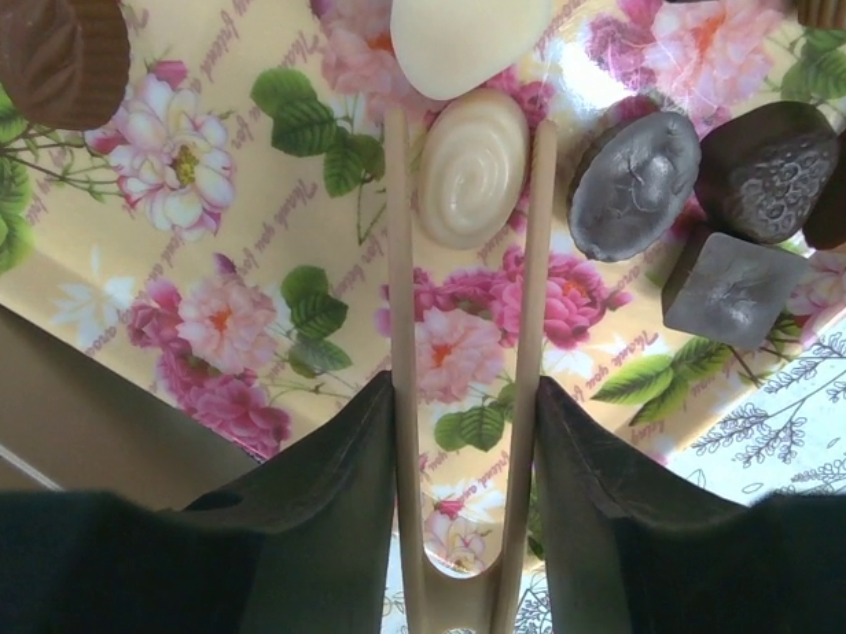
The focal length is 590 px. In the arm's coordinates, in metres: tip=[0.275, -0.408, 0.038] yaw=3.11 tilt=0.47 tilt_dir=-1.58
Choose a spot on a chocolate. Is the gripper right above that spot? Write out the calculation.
Chocolate: at (61, 50)
Spot straight below the gripper: (471, 341)
Gap right in the picture ≈ -0.092 m
Gap up in the picture ≈ 0.078 m
Picture right, in the arm's axes = (cos(yaw), sin(yaw)) = (cos(3.11), sin(3.11)) = (-1.000, 0.032)
Picture up, in the arm's axes = (-sin(yaw), cos(yaw)) = (-0.032, -1.000)
Move = gap right * picture right + gap up * picture up = -0.092 * (-1.000, 0.032) + 0.078 * (-0.032, -1.000) = (0.090, -0.081) m
Goal = tip + move = (0.275, -0.408) + (0.090, -0.081) = (0.365, -0.489) m
Distance to move = sqrt(0.090^2 + (-0.081)^2) = 0.121 m
Lined up (within 0.02 m)? 0.121 >= 0.02, so no
